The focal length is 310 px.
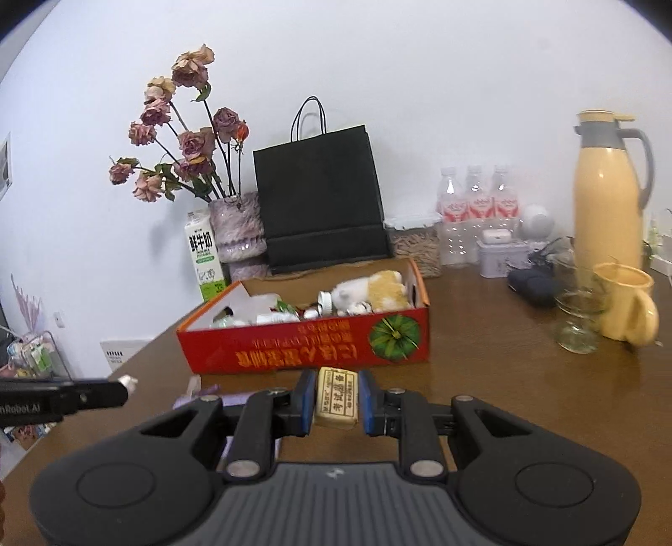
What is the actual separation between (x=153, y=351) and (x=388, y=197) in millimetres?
589

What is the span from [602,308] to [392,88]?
0.601 m

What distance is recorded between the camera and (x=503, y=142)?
1.849 ft

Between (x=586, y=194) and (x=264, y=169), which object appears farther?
(x=264, y=169)

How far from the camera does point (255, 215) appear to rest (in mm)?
661

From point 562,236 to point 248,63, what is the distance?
2.916 ft

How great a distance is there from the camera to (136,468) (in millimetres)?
48

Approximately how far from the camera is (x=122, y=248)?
2.896ft

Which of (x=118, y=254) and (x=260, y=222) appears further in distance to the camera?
(x=118, y=254)

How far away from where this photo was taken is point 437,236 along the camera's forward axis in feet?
1.927

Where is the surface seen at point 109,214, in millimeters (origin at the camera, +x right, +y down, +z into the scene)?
(-787, -308, 844)

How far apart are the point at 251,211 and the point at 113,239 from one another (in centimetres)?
64.1

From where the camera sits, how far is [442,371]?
1.067 feet

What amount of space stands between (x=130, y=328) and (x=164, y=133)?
72.3cm

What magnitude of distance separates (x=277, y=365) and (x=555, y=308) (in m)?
0.414

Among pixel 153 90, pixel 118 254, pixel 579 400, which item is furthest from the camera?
pixel 118 254

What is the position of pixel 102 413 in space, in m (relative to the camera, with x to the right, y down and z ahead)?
(-0.334, 0.158, 0.333)

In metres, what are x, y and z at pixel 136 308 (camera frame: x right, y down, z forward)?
(-0.721, 0.021, 0.964)

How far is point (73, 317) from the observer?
1.090 meters

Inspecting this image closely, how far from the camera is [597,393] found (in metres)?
0.219

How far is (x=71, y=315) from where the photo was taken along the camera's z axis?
1089 millimetres

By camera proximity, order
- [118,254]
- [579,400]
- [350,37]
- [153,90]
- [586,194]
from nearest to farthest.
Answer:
1. [579,400]
2. [586,194]
3. [153,90]
4. [350,37]
5. [118,254]

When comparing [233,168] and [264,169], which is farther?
[233,168]
